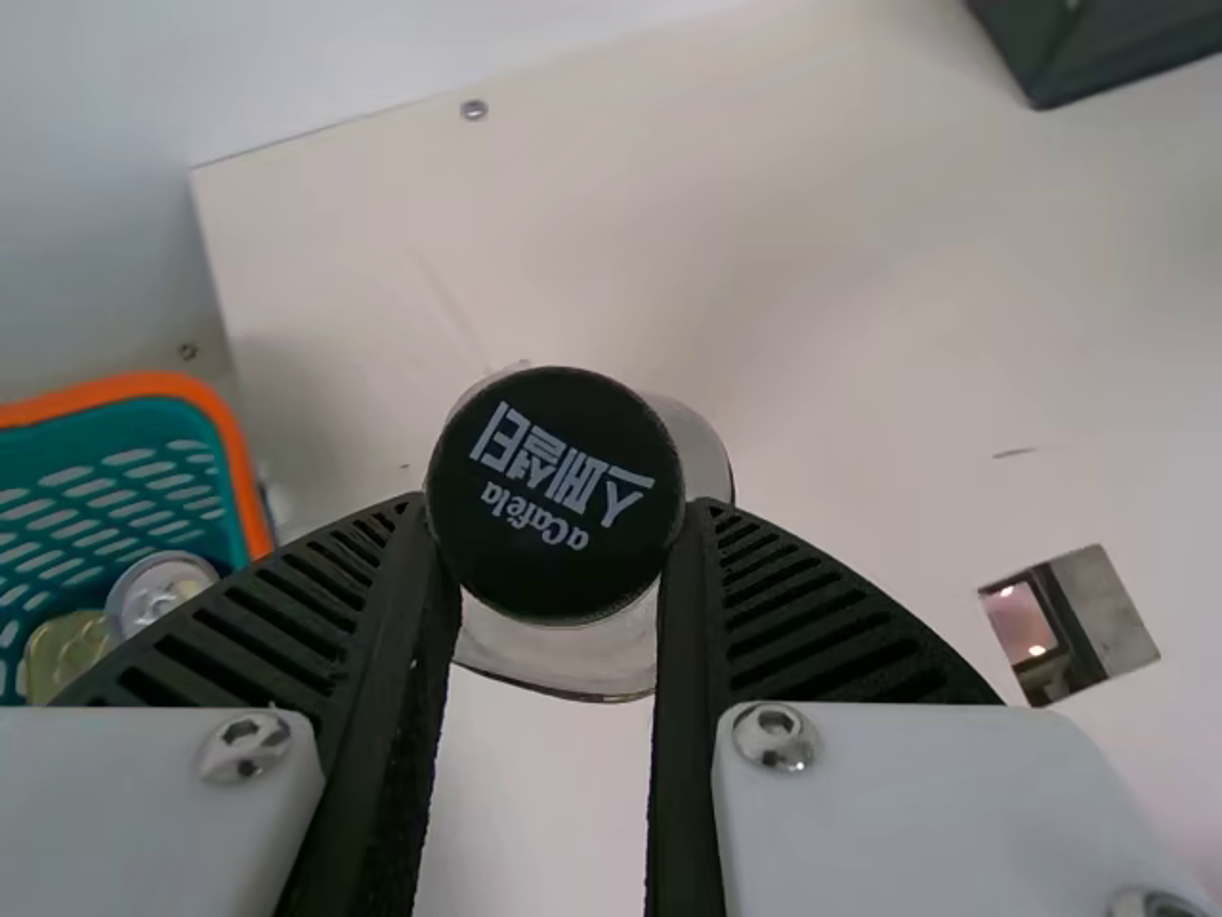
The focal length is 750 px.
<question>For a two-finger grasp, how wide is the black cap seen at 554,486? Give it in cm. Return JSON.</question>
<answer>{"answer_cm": 3.7}</answer>
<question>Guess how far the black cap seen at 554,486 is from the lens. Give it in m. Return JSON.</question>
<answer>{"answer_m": 0.109}</answer>
